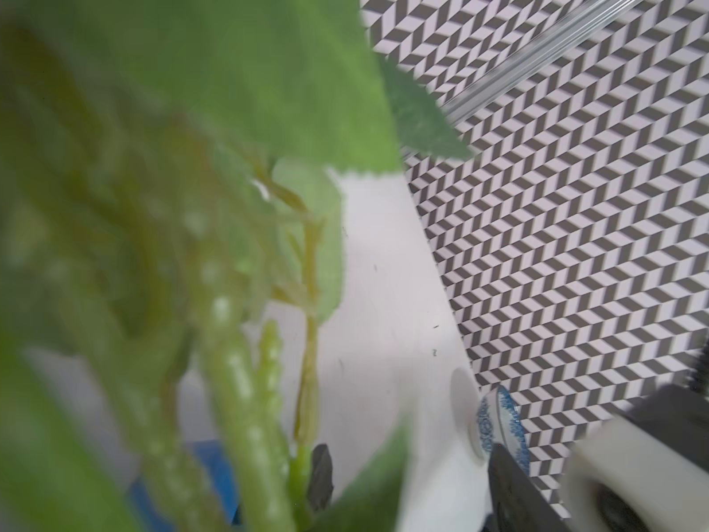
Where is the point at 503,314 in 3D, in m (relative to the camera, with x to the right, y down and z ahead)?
(0.307, 0.094, 0.587)

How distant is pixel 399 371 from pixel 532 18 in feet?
1.89

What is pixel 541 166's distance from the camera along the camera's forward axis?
0.53m

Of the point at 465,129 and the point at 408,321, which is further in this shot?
the point at 465,129

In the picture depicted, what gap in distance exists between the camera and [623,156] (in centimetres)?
46.3

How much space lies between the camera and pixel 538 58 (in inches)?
20.09

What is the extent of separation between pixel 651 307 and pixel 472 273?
29.6 cm

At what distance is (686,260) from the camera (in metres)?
0.43

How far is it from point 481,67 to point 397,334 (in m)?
0.50

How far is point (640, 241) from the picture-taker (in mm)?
457

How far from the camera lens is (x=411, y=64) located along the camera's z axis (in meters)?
0.47

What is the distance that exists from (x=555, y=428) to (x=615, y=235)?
0.36 meters

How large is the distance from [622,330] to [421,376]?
1.282 ft

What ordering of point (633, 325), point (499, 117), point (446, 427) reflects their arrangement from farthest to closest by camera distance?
point (499, 117), point (633, 325), point (446, 427)

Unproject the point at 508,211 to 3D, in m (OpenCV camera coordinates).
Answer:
(0.307, -0.101, 0.568)

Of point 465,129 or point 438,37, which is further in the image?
point 465,129

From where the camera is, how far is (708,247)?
1.360 ft

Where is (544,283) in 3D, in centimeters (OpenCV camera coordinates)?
(36.5, 3.2, 54.0)

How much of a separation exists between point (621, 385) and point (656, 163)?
358 millimetres

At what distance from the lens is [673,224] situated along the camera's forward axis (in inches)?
17.05

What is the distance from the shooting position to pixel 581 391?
20.60 inches

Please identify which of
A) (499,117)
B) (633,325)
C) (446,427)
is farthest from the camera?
(499,117)

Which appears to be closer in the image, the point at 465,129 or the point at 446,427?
the point at 446,427
